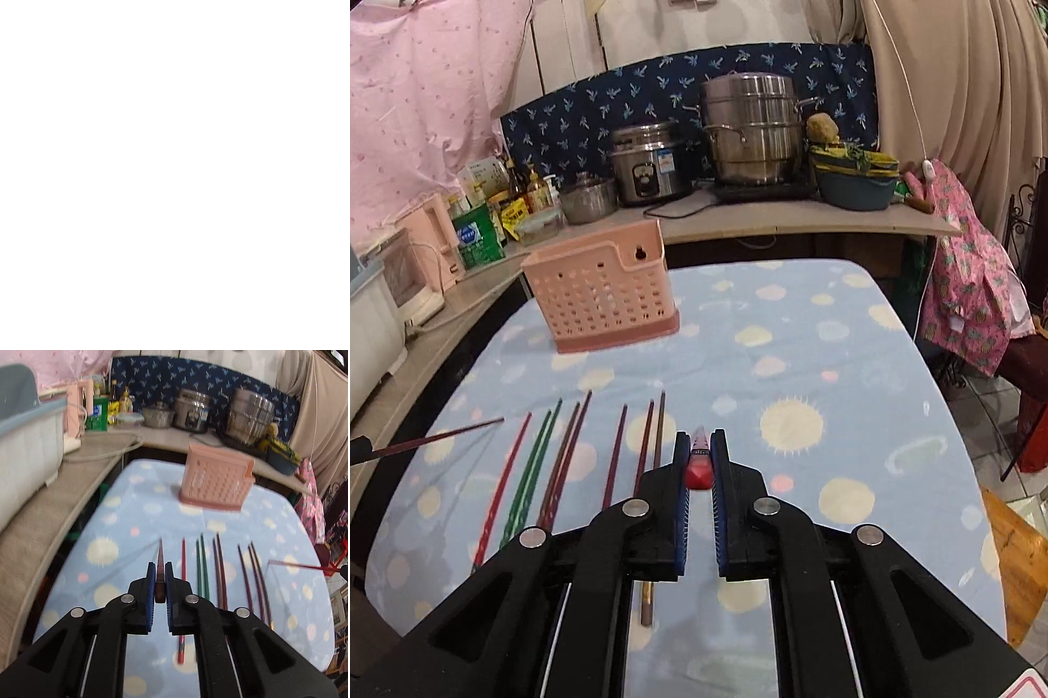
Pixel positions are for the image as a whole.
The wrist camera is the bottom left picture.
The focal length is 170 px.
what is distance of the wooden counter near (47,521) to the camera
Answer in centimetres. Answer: ~22.2 cm
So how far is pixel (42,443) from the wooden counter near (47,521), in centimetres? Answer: ~14.5 cm
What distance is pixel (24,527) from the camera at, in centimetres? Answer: ~19.8 cm
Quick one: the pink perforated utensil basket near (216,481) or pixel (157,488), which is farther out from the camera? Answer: pixel (157,488)
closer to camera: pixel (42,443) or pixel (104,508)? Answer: pixel (42,443)
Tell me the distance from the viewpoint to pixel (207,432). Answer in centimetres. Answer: ~97.8 cm
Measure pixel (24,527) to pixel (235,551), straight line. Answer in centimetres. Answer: ~42.3 cm
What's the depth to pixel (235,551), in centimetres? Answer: ~34.3 cm
